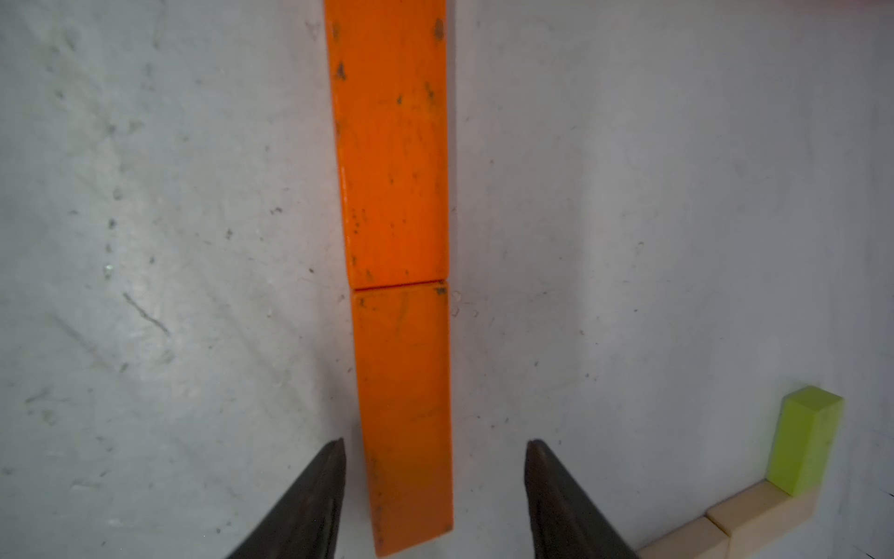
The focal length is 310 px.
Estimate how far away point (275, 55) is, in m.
0.08
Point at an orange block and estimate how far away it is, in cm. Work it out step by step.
Pixel: (386, 36)
Endpoints: (337, 144), (446, 142)
Size in the image = √((446 − 337)² + (144 − 142)²) = 109 px
Real size ≈ 2.8 cm
Depth = focal length × real size / size in the image = 310 × 2.8 / 109 = 8.0 cm
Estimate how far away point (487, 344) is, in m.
0.12
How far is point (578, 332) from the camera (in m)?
0.13
